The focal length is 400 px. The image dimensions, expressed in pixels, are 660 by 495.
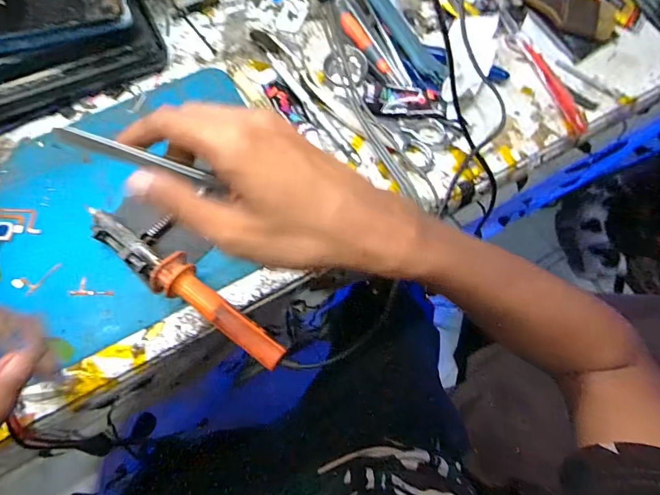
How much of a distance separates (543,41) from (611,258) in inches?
38.82

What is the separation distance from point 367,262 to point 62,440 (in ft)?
1.079

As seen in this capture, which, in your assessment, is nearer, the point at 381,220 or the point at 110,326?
the point at 381,220

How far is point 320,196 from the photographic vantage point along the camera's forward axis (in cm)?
18.7

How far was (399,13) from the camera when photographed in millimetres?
406

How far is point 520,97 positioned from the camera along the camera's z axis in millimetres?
401

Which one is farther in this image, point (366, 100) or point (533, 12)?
point (533, 12)

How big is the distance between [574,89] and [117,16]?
1.361 ft

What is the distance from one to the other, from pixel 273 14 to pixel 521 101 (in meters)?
0.260

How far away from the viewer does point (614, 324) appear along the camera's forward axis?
0.285 metres

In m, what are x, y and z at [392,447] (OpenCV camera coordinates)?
(0.076, 0.246, 0.500)

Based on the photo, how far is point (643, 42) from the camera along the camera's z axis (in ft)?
1.408

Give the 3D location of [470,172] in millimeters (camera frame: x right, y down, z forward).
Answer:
(125, -67, 368)

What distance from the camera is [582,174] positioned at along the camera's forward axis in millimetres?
788

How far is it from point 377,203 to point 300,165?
0.146 feet

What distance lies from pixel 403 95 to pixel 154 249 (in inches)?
10.03

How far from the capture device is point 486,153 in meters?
0.377

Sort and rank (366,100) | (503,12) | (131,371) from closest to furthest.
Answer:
(131,371) → (366,100) → (503,12)

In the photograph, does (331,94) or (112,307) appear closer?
(112,307)

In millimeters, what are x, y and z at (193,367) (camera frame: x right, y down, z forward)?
(-132, 115, 382)

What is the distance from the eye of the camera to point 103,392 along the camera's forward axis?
29.9cm

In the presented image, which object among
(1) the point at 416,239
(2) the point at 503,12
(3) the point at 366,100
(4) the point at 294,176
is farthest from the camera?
(2) the point at 503,12

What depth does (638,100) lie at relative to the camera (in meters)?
0.418
